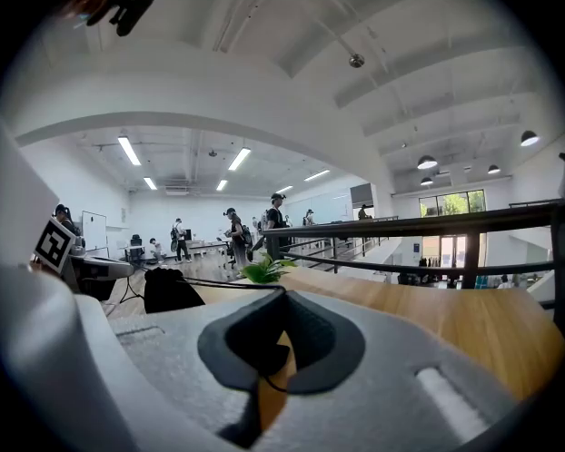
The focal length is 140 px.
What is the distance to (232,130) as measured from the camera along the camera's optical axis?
1.343 metres

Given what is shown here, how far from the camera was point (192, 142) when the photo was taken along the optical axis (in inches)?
112.57

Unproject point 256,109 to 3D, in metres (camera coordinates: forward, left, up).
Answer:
(1.362, 0.321, 1.437)

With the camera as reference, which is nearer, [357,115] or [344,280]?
[344,280]

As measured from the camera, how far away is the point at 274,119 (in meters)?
1.524

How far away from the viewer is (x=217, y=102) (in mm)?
1081

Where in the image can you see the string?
(227, 288)

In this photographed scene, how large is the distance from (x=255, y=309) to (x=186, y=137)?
4.106 meters

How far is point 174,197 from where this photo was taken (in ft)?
14.974

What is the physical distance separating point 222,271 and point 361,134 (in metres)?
5.522

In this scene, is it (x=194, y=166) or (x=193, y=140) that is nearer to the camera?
(x=193, y=140)

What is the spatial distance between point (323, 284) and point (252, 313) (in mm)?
614

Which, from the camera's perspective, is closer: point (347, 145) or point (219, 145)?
point (347, 145)

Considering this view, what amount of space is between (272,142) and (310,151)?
68.0cm

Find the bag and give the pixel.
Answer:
(168, 289)

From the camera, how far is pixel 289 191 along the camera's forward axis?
5.875 m

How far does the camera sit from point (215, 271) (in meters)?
3.323

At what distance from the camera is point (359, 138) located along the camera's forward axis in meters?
3.094

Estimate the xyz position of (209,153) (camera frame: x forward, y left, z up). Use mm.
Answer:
(2756, 1714, 1680)
